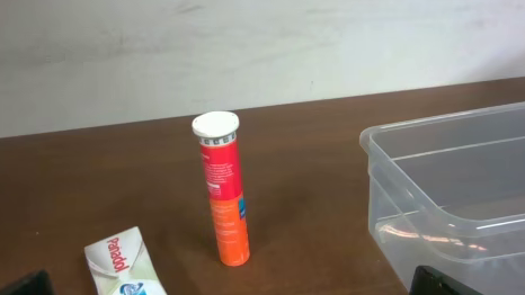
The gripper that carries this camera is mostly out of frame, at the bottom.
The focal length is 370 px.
The white cap sits on which side of the fingers, left or right? left
In the direction the fingers point, how far is the white cap ahead of the jaws? No need to be exact. Write numbers in words. one hundred eighty millimetres
